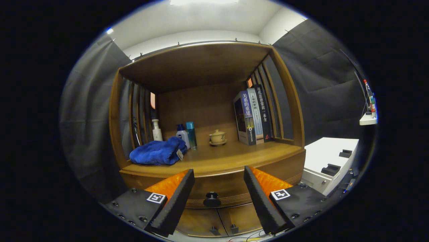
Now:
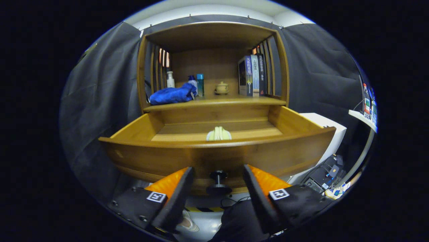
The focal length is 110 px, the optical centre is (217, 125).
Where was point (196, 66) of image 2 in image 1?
[185, 110]
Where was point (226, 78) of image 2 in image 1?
[221, 123]
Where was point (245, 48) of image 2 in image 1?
[239, 81]
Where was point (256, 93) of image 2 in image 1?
[260, 140]
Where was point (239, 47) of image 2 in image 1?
[232, 80]
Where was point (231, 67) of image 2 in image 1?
[225, 108]
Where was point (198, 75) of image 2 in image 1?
[188, 124]
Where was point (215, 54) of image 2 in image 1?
[206, 94]
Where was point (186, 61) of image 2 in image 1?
[174, 104]
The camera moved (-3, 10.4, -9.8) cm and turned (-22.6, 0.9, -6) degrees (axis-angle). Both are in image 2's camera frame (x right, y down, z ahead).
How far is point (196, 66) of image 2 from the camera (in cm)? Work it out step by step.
In image 1: (185, 110)
Lens distortion: too large to triangulate
Depth ≈ 61.5 cm
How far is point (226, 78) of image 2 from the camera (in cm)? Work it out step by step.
In image 1: (221, 123)
Lens distortion: too large to triangulate
Depth ≈ 66.1 cm
